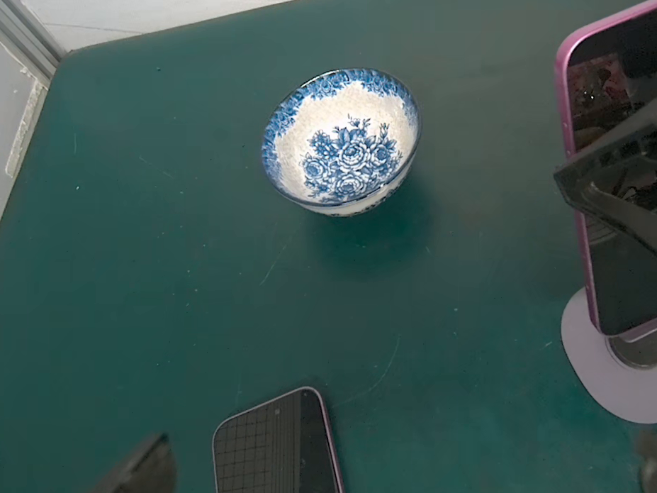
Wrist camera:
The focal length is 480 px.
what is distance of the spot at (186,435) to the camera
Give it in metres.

I'd say 0.340 m.

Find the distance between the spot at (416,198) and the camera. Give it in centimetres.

36.4 cm, roughly.

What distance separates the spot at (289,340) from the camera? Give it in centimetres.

Looks like 34.6 cm.

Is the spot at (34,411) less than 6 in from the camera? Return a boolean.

False

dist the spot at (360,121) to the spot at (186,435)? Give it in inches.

Just about 9.6 in.

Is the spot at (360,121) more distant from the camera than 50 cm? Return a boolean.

False

